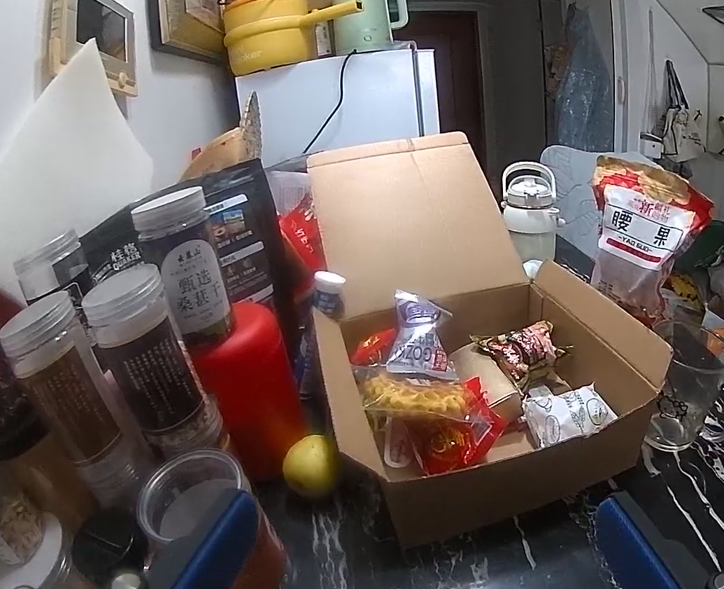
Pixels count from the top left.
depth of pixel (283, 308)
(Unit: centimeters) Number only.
49
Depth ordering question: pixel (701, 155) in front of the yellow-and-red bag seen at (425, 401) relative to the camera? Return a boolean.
False
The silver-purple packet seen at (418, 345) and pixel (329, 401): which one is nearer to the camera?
pixel (329, 401)
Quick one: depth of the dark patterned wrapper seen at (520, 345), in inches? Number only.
16
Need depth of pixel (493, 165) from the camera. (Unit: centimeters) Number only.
376
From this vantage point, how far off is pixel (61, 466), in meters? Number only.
0.24
